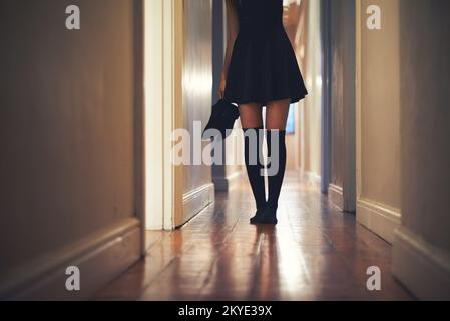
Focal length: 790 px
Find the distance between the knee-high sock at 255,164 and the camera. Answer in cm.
419 cm
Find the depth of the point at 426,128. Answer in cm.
270 cm
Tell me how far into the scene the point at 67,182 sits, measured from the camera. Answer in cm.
263 cm
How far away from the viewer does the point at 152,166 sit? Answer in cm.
397 cm
